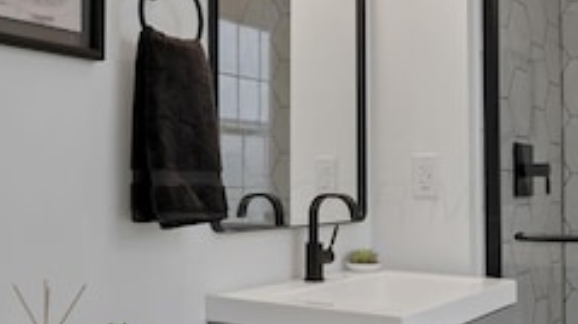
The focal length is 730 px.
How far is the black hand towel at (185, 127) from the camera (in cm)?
144.6
